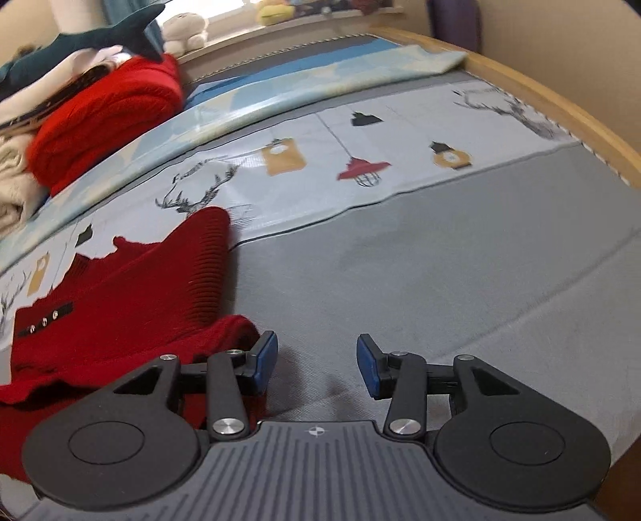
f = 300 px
What's the depth to the red knit @ (108,112)?
[1] 29 centimeters
[2] 123 centimeters
[3] 60 centimeters
[4] 252 centimeters
-> 3
Depth-wise, point (508,474) or point (238,205): which comes first?
[1] point (508,474)
[2] point (238,205)
-> 1
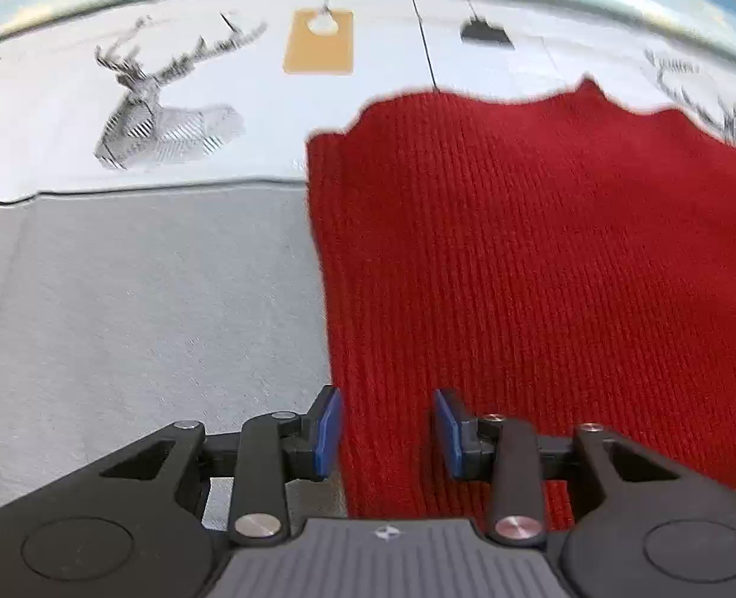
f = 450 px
What's the depth to the dark red knit sweater @ (582,273)?
[1] 38 centimeters
[2] 73 centimeters
[3] 10 centimeters
[4] 20 centimeters
-> 4
Depth-wise, point (581,159) or point (426,483): which comes first?
[1] point (426,483)
[2] point (581,159)
-> 1
